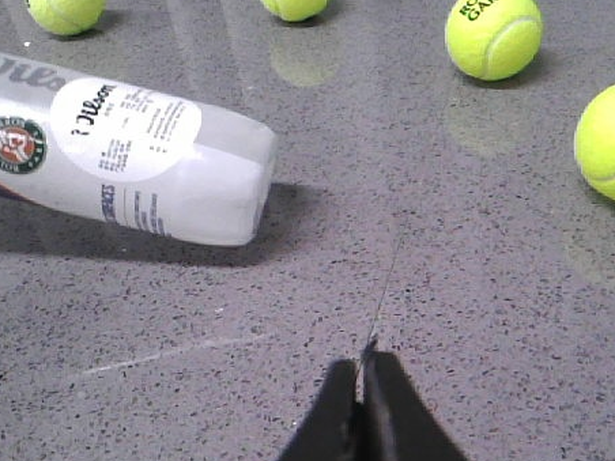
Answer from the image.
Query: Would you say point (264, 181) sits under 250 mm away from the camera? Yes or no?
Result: No.
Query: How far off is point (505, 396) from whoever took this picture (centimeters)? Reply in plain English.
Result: The depth of point (505, 396) is 26.7 cm.
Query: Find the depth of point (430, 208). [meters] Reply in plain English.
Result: Point (430, 208) sits 0.368 m from the camera.
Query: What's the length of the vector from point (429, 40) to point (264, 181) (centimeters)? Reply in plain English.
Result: Measured point to point, point (429, 40) and point (264, 181) are 27.4 cm apart.
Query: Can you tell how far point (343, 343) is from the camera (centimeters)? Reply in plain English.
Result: Point (343, 343) appears at a camera distance of 30.2 cm.
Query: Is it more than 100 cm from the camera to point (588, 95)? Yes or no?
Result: No.
